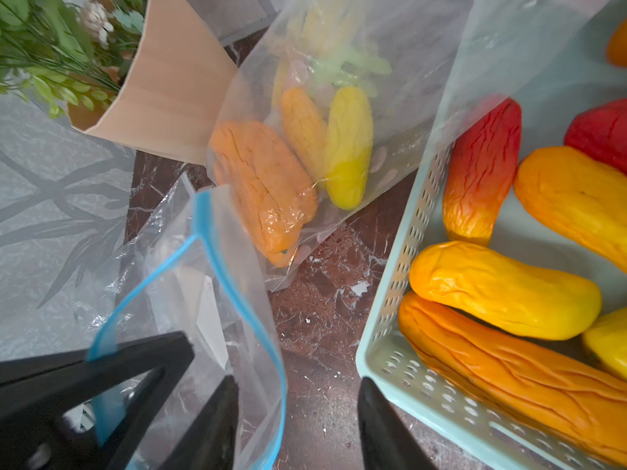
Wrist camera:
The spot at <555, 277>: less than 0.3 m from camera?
Yes.
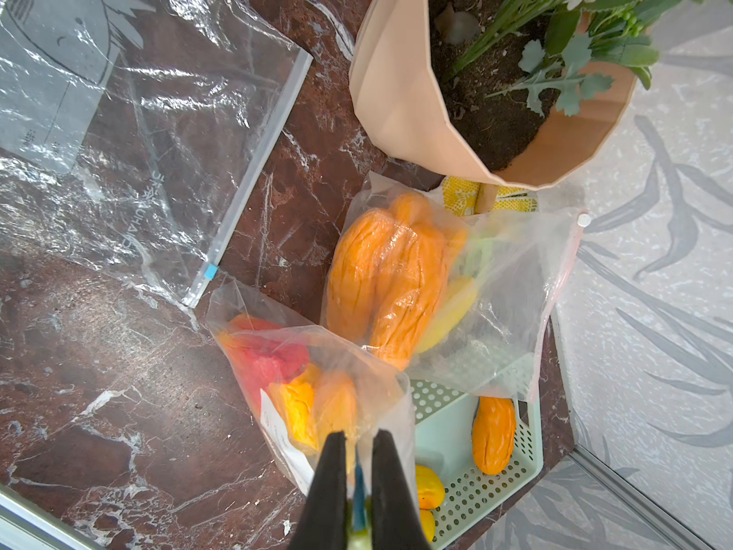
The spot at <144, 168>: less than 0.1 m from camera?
No.
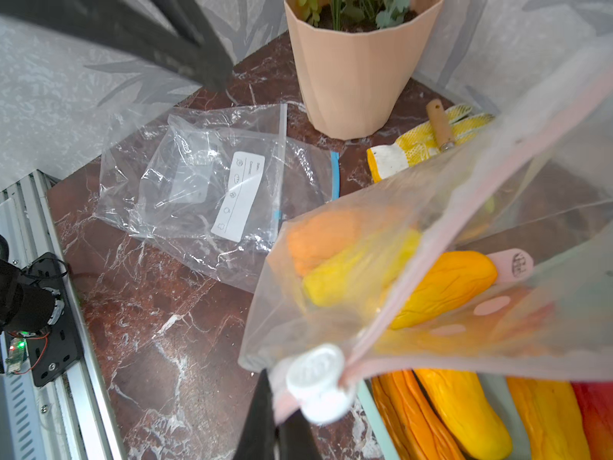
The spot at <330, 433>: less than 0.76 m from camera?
Yes.
